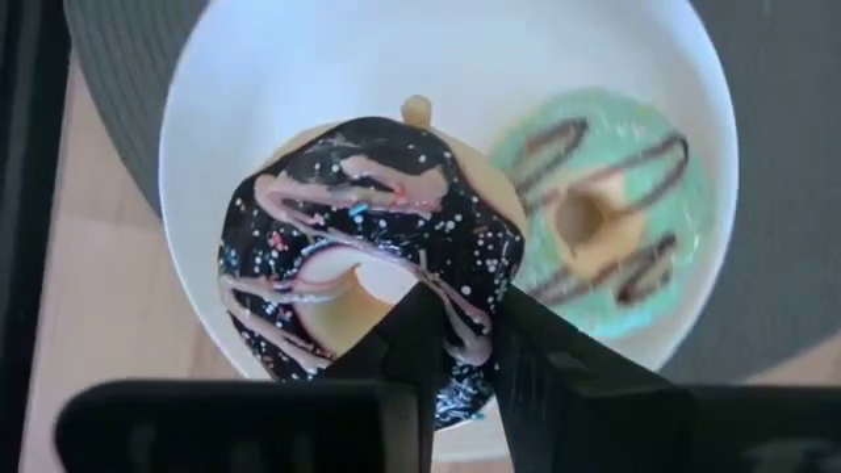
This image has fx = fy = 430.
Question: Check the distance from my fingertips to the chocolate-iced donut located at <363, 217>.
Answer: ~37 mm

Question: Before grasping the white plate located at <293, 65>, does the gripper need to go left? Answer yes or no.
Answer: yes

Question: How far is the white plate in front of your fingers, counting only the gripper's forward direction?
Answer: ~71 mm

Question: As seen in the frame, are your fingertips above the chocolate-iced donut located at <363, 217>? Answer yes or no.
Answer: no

